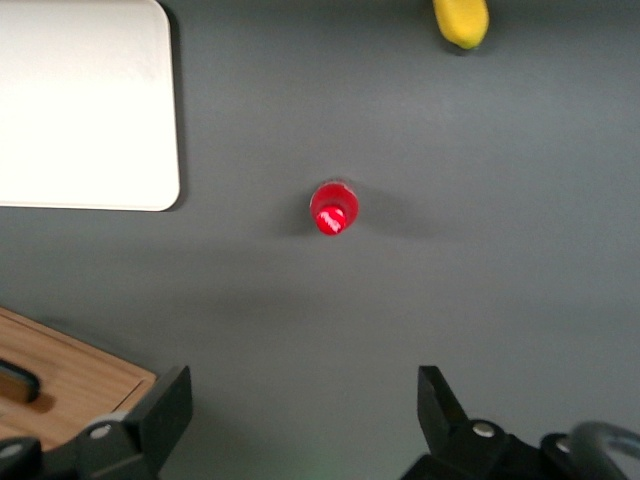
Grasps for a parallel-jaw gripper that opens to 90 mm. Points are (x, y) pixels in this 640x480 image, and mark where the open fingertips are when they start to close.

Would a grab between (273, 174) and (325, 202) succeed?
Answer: No

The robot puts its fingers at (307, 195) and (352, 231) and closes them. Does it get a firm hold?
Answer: Yes

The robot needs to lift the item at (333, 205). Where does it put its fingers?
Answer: [[302, 199], [358, 212]]

